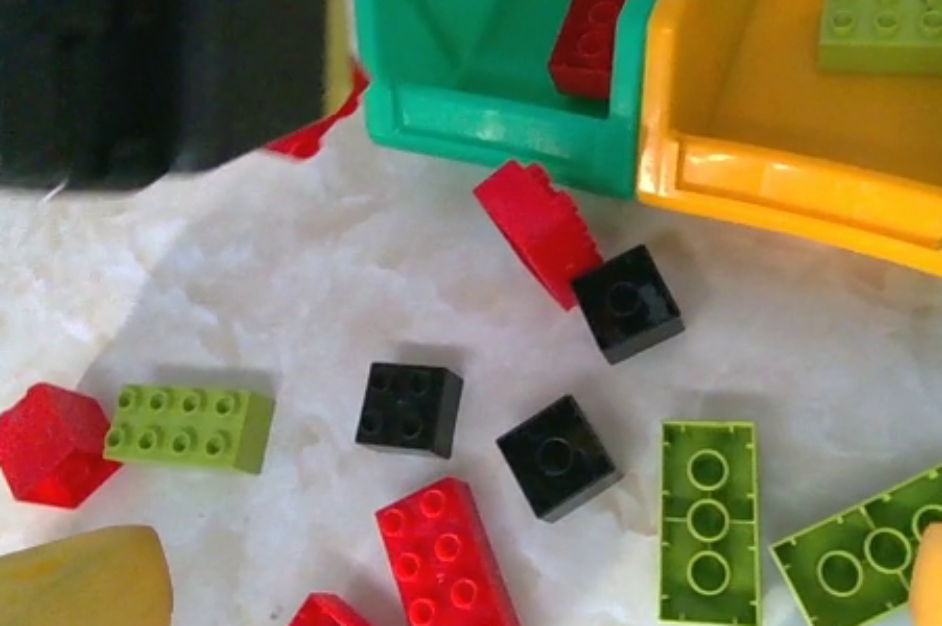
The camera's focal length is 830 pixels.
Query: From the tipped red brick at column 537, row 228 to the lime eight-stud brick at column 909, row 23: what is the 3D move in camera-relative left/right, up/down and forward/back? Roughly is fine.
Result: 14 cm to the right, 8 cm up, 4 cm forward
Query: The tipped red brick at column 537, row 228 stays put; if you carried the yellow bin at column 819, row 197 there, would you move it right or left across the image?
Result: left
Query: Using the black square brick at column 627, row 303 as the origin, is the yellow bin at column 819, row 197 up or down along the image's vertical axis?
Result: up
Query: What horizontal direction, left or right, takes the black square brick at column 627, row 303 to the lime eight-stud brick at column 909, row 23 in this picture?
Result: right
